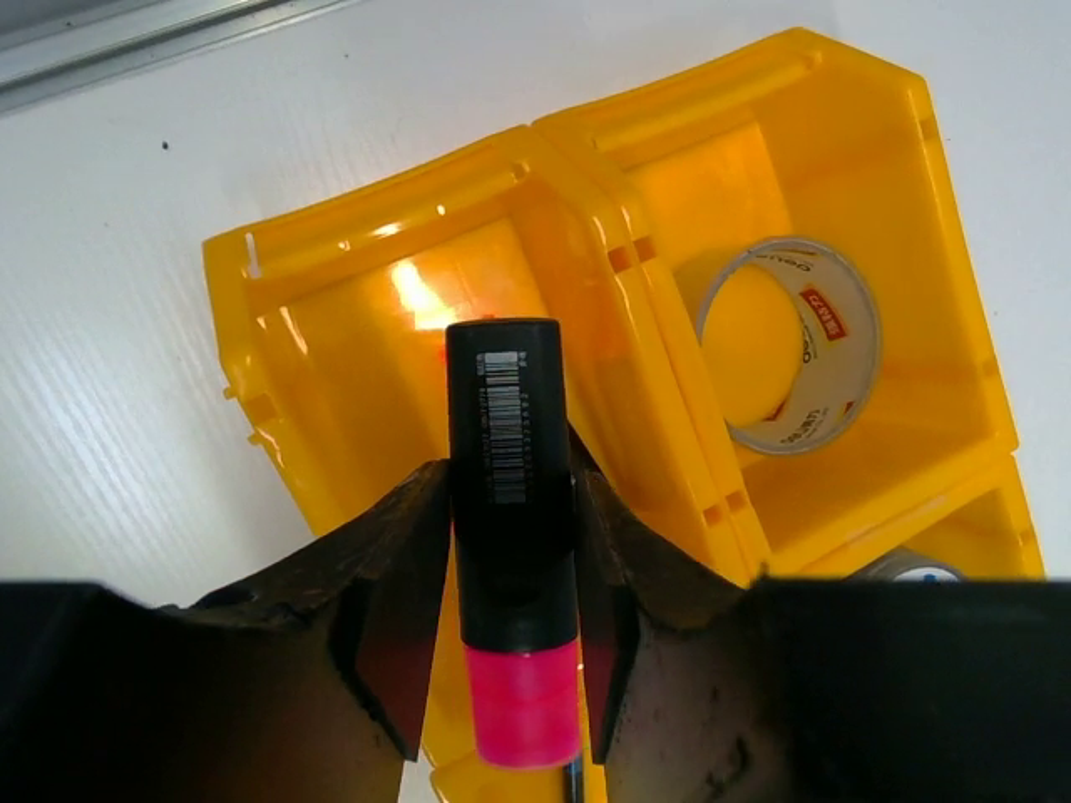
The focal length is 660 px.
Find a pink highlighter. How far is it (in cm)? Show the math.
Location: (511, 480)
Opposite edges: (503, 320), (523, 767)
Span in pixels = √((523 − 503)² + (767 − 320)²) = 447 px
True span ≈ 9.7 cm
Depth = focal length × true span / span in pixels = 660 × 9.7 / 447 = 14.3 cm
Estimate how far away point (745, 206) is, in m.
0.289
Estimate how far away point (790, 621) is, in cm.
3.3
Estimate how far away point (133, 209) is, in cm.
23.4
